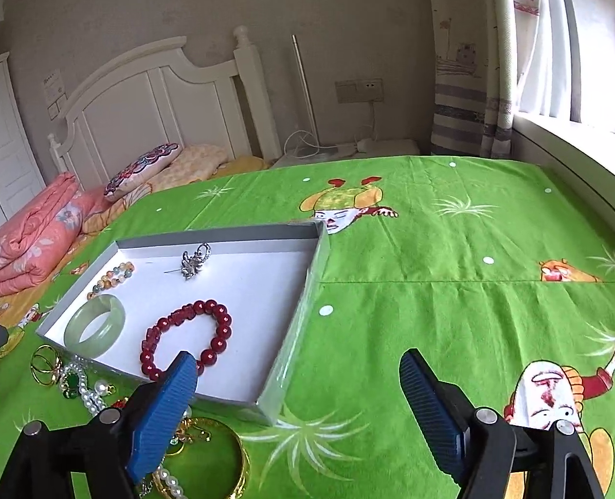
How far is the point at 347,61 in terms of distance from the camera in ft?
3.100

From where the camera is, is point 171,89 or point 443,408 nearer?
point 443,408

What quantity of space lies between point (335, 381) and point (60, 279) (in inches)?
19.19

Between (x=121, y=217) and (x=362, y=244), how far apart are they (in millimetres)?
497

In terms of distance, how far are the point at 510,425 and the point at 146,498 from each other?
191mm

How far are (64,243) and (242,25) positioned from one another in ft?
3.666

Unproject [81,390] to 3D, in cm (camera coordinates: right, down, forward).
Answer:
(-18.6, 11.1, 17.4)

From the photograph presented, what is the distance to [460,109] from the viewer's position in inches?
26.33

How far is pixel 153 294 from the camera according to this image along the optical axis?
0.913 ft

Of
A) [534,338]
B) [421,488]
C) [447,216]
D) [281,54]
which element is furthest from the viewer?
[281,54]

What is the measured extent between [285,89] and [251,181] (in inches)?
30.18

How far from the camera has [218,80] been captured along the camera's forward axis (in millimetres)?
1043

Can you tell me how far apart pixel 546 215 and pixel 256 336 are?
335mm

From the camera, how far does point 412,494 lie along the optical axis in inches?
4.03

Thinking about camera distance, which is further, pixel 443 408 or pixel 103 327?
pixel 103 327

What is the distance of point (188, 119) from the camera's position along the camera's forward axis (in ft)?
3.827

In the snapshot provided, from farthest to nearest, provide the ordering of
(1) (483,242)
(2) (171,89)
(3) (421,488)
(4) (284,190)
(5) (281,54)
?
(2) (171,89)
(5) (281,54)
(4) (284,190)
(1) (483,242)
(3) (421,488)

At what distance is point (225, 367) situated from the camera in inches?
7.49

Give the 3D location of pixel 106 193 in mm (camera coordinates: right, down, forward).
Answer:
(-815, -249, 1015)

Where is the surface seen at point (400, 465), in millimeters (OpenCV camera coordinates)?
(48, 108, 117)

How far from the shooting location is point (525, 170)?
362mm

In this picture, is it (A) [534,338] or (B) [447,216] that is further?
(B) [447,216]

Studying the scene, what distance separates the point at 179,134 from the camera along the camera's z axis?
121.7 centimetres
